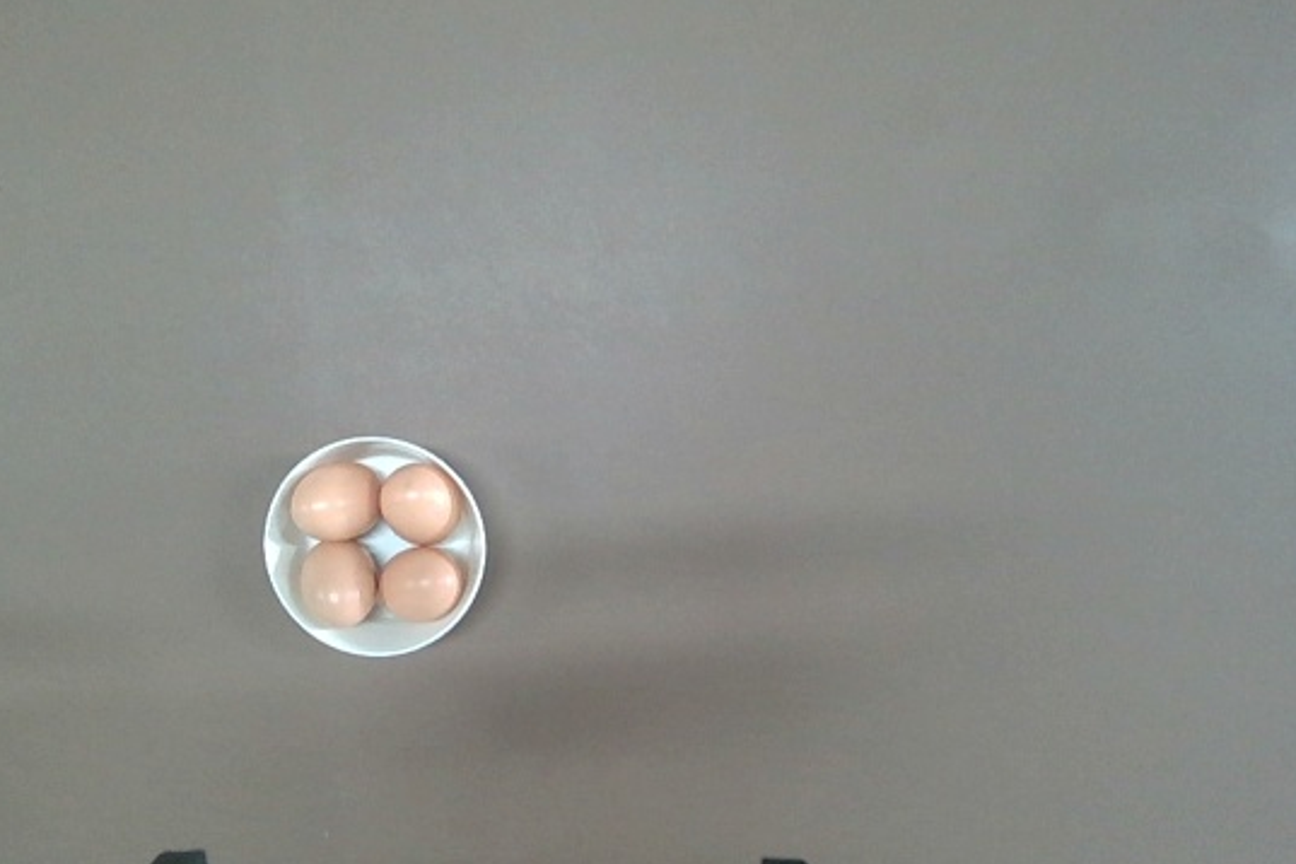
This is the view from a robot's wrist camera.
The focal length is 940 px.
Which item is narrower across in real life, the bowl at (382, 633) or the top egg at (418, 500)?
top egg
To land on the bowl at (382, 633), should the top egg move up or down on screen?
down
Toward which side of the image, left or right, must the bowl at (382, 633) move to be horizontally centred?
right
